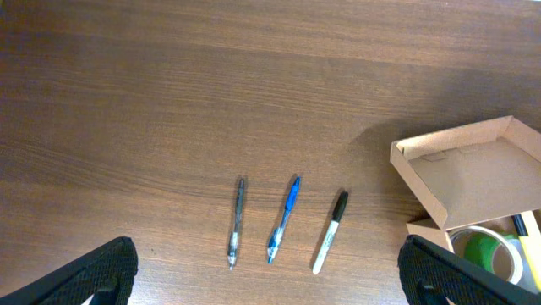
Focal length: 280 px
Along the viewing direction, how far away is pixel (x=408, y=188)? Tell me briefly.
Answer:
I'd say 45.4 centimeters.
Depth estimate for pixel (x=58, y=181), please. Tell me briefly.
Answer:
Depth: 46.2 centimeters.
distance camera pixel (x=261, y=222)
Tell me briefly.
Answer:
Estimated at 44.8 centimeters.
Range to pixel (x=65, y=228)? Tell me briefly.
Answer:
The depth is 44.9 centimeters.
